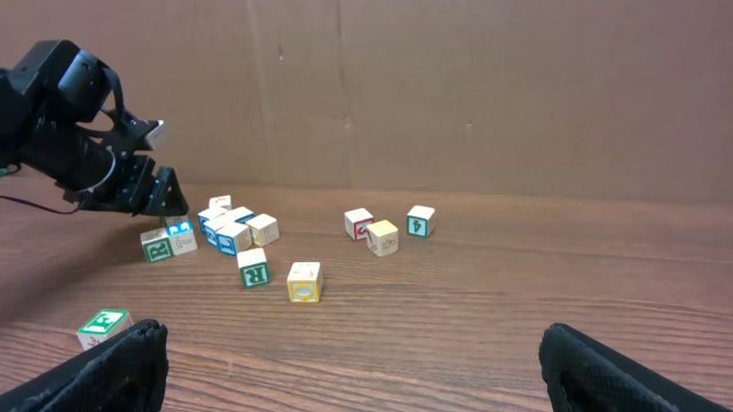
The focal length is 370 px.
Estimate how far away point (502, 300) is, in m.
0.37
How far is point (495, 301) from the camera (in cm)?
37.1
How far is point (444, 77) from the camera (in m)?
0.54
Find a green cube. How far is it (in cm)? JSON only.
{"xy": [104, 326], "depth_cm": 32.4}
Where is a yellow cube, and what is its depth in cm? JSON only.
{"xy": [304, 280], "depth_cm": 37.1}
